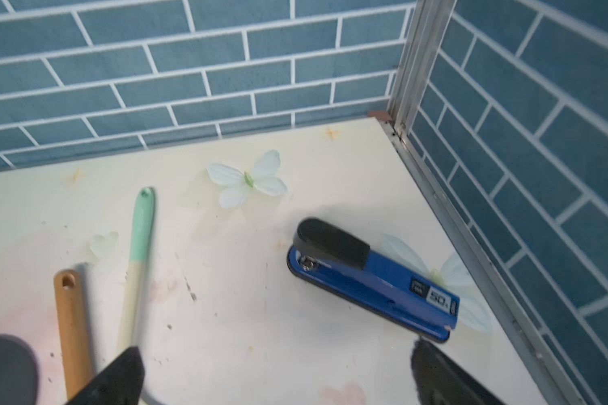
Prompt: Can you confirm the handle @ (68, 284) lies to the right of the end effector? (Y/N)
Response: N

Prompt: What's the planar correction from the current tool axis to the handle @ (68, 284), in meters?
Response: left: 0.215, then down: 0.116

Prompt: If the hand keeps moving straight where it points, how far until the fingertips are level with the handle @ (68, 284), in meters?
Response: 0.156

